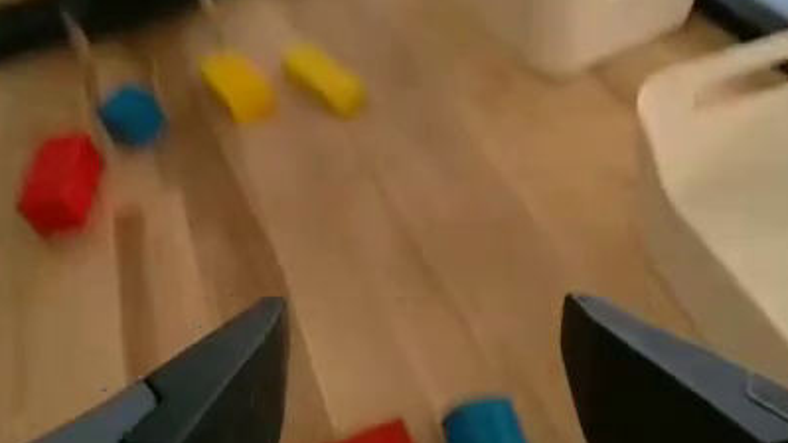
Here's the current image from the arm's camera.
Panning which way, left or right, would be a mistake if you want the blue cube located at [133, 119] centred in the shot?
right
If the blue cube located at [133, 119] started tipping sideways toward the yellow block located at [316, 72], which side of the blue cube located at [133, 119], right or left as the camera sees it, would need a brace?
right
